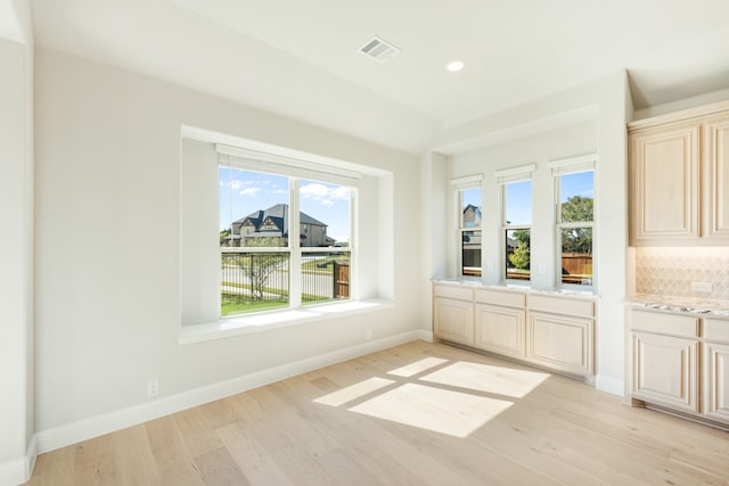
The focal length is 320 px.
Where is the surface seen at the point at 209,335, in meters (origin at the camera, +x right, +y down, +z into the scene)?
(-1.40, 0.83, 2.91)

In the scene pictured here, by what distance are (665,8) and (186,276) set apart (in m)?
4.47

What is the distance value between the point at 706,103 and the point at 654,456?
10.6 ft

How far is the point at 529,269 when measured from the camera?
4215mm

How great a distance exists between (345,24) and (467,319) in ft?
11.8

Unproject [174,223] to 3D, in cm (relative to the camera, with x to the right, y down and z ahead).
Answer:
(-162, -17, 275)

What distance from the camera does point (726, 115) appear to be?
2639 millimetres

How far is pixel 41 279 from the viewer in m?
2.20

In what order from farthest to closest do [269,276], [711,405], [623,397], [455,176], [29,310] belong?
[455,176]
[269,276]
[623,397]
[711,405]
[29,310]

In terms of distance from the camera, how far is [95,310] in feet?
7.80

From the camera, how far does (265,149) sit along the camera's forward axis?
349 centimetres

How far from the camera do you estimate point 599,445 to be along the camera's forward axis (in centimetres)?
227

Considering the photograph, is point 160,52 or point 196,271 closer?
point 160,52

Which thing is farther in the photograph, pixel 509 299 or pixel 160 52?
pixel 509 299

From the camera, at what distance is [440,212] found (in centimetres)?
488

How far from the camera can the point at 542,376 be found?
348 cm

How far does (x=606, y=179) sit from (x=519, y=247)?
140cm

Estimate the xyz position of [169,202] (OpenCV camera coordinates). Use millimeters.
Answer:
(-1652, -347, 2723)

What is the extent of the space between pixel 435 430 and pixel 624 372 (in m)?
1.87

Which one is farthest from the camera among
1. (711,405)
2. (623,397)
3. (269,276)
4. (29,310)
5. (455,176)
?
(455,176)

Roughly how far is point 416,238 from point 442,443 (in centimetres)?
301

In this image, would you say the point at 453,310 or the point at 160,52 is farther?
the point at 453,310

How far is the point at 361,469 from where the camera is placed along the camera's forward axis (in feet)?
6.75
